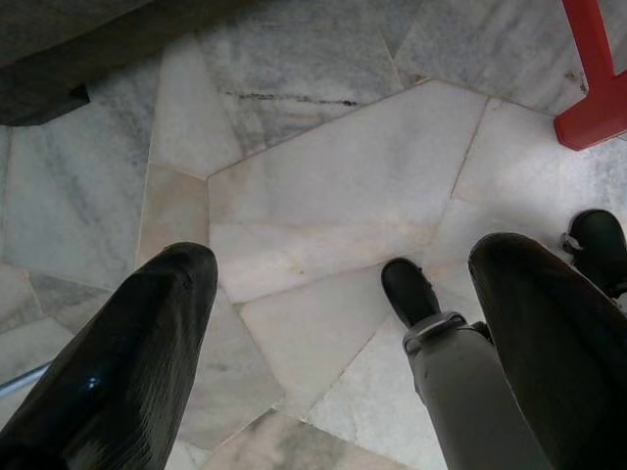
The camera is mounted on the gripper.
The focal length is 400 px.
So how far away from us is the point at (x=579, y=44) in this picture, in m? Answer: ~0.492 m
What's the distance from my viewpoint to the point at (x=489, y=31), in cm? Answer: ~59.8 cm
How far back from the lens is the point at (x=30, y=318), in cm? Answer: ~77.1 cm
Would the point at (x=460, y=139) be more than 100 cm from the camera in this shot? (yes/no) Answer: No
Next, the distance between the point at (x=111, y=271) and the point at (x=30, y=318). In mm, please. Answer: ~204 mm
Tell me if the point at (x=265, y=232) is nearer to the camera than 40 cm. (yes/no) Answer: No
